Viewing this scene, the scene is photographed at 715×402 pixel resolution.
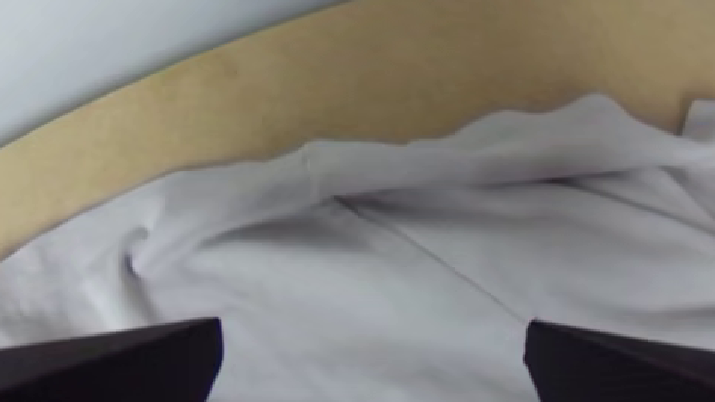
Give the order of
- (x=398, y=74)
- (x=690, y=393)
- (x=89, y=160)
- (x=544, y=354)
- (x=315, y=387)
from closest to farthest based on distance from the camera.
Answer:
(x=690, y=393)
(x=544, y=354)
(x=315, y=387)
(x=89, y=160)
(x=398, y=74)

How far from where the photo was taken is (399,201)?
196mm

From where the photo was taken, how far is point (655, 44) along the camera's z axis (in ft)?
0.803

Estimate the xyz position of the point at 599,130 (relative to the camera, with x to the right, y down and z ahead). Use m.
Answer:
(0.108, -0.032, 0.216)

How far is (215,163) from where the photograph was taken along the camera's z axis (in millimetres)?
199

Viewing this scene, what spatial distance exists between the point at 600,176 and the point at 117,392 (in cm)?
20.0

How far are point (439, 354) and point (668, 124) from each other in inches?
6.33

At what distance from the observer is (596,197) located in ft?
0.659

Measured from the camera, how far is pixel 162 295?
0.575 ft

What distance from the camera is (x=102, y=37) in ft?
0.722

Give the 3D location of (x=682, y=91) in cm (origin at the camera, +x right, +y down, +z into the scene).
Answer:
(16.9, -5.7, 23.1)

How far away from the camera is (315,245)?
0.187 metres

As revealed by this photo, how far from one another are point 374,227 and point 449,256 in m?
0.029

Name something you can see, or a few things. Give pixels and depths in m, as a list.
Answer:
- shirt [363, 283]: 0.181 m

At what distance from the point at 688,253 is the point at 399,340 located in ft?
0.430

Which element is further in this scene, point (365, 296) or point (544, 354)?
point (365, 296)

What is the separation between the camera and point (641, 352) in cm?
6.5

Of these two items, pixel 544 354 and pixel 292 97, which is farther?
pixel 292 97
